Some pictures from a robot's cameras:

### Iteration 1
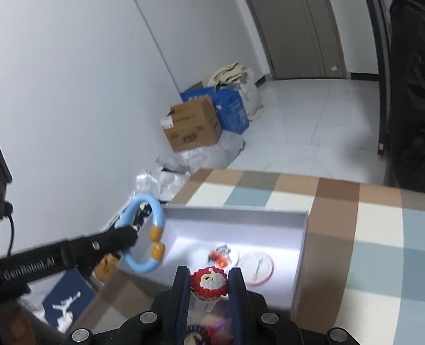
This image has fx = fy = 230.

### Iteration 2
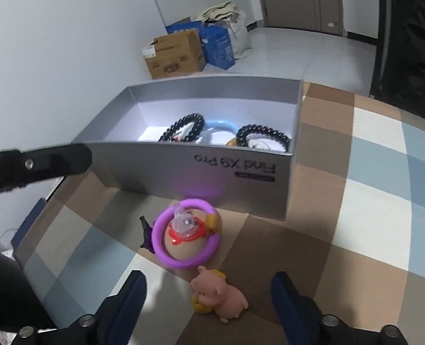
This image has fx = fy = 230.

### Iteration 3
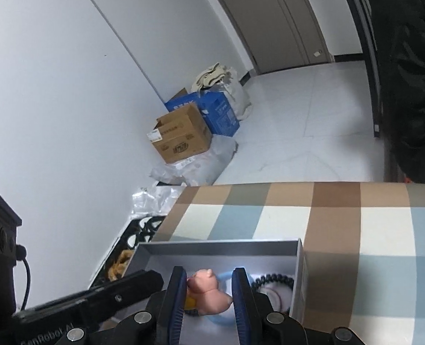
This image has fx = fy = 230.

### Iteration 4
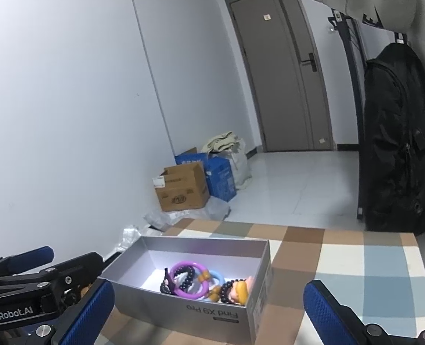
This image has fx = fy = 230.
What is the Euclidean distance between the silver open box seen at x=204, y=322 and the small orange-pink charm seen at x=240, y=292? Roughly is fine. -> about 56 mm
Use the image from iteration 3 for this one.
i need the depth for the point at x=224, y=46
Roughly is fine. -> about 2018 mm
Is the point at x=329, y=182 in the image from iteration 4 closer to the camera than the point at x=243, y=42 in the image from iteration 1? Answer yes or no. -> yes
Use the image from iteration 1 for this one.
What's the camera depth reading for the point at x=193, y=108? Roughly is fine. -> about 1121 mm
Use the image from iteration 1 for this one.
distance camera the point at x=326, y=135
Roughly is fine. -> about 1165 mm
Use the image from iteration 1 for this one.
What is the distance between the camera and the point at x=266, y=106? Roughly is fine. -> about 1736 mm
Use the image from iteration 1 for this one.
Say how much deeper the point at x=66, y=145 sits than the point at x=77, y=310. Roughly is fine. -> about 249 mm
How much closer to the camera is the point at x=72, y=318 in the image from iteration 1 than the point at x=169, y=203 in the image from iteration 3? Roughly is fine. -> 511 mm
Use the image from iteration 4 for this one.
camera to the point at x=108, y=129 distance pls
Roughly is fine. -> about 1092 mm
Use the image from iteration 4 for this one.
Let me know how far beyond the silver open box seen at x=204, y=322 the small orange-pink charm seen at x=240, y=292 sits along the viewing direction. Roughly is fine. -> about 40 mm
